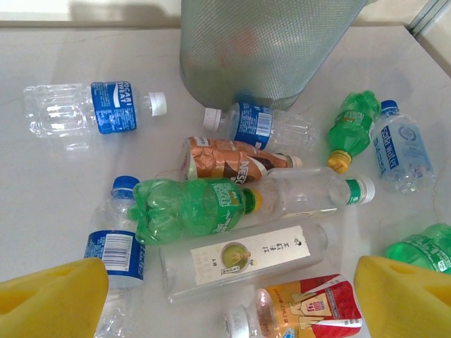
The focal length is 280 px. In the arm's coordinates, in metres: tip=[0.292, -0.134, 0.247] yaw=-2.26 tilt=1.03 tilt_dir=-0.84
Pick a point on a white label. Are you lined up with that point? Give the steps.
White label: pixel (246, 260)
Going straight down, the gripper lands at: (179, 319)
Offset right in the image: about 0.056 m
Offset up in the image: about 0.048 m
Image right, in the arm's axes = (cos(yaw), sin(yaw)) = (cos(-2.26), sin(-2.26)) = (-0.636, -0.772)
Image up, in the arm's axes = (-sin(yaw), cos(yaw)) = (0.772, -0.636)
Move = offset right * image right + offset up * image up = 0.056 * (-0.636, -0.772) + 0.048 * (0.772, -0.636) = (0.001, -0.074) m
New position = tip + move = (0.292, -0.134) + (0.001, -0.074) = (0.293, -0.208) m
Distance to move = sqrt(0.001^2 + (-0.074)^2) = 0.074 m
Lined up (within 0.02 m)? 0.074 >= 0.02, so no
